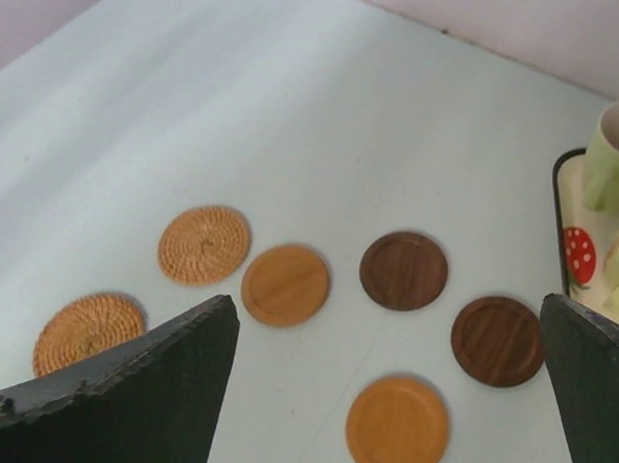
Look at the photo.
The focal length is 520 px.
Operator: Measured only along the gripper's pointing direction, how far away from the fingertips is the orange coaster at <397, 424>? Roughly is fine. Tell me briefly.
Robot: Something like 3 inches.
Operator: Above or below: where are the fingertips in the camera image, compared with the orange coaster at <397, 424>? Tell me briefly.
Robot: In the camera image, the fingertips are above the orange coaster at <397, 424>.
